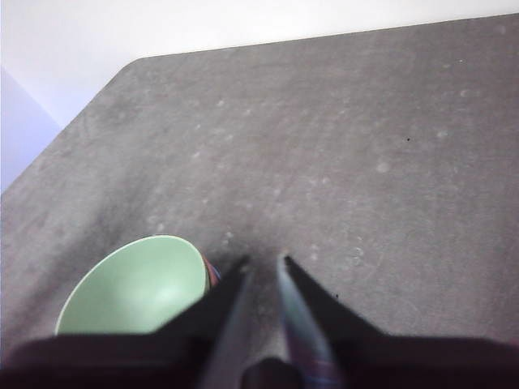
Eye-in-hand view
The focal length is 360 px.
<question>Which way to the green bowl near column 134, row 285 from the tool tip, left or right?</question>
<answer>left</answer>
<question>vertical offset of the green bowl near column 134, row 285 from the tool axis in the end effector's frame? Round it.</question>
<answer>down: 7 inches</answer>
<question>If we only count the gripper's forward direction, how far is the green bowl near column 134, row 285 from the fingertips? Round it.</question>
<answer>9 inches</answer>
